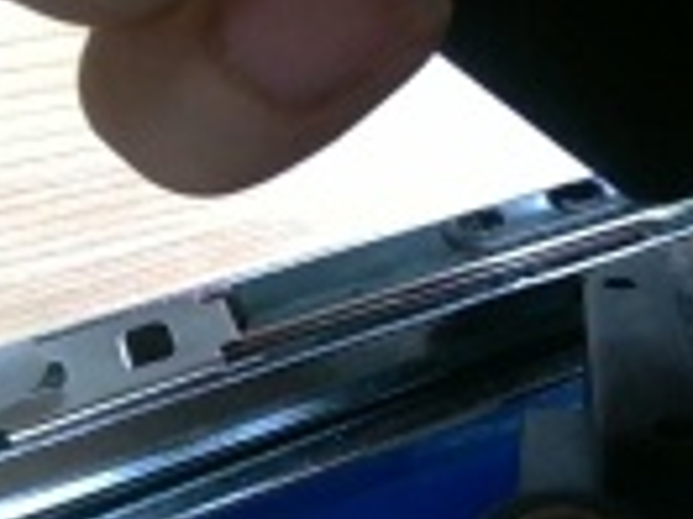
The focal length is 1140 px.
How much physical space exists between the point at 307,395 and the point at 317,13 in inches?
2.19

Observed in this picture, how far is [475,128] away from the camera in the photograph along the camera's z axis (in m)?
0.201

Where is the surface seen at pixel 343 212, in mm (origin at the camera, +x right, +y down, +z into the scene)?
(0, -7, 182)

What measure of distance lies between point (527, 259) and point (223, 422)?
0.034 metres

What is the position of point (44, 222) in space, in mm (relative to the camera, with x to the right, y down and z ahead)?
(-45, -5, 187)

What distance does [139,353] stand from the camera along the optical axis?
107 millimetres

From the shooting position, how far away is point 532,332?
0.111 m

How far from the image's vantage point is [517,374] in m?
0.109

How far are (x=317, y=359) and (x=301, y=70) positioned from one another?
52mm

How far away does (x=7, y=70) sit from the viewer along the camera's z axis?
0.235m

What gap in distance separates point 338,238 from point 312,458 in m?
0.075

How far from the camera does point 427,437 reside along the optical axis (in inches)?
4.18

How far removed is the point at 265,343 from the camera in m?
0.107

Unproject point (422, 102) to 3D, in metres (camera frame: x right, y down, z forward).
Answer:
(0.015, -0.029, 0.210)

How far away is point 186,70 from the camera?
59 millimetres

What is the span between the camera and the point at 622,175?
66mm
